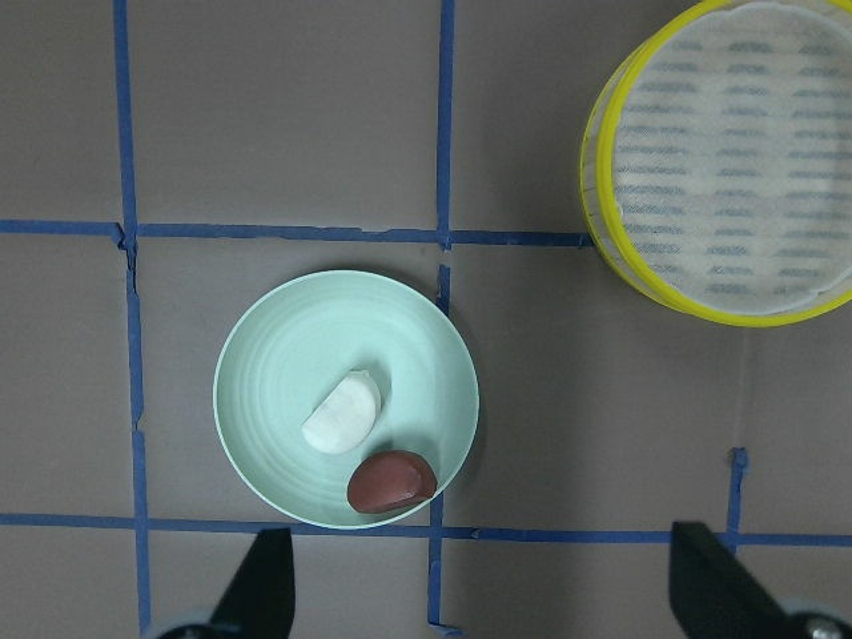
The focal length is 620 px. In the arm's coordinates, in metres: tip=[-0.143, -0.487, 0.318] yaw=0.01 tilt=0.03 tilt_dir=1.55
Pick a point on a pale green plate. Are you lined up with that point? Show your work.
Pale green plate: at (326, 325)
Spot straight below the gripper: (448, 362)
Offset right in the image ≈ -0.094 m
Offset up in the image ≈ 0.029 m
Image right, in the arm's axes = (cos(yaw), sin(yaw)) = (cos(0.01), sin(0.01)) = (1.000, 0.010)
Image up, in the arm's axes = (-sin(yaw), cos(yaw)) = (-0.010, 1.000)
Move = offset right × image right + offset up × image up = -0.094 × (1.000, 0.010) + 0.029 × (-0.010, 1.000) = (-0.094, 0.028) m
New position = tip + move = (-0.143, -0.487) + (-0.094, 0.028) = (-0.237, -0.459) m
Distance to move = √((-0.094)² + 0.028²) = 0.098 m
Lined up (within 0.02 m)? 0.098 ≥ 0.02, so no
